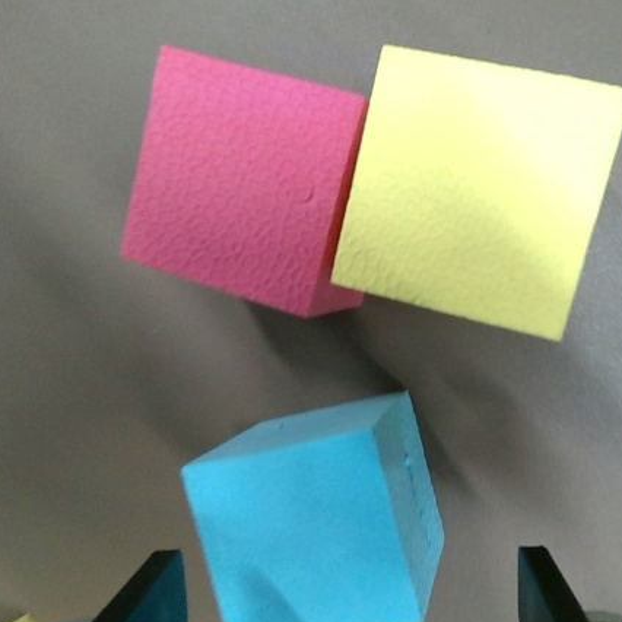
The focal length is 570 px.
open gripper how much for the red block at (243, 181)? roughly 5.9 centimeters
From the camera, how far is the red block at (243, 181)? roughly 15.0 centimeters
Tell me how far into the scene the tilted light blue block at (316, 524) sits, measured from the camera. roughly 15.5 centimeters
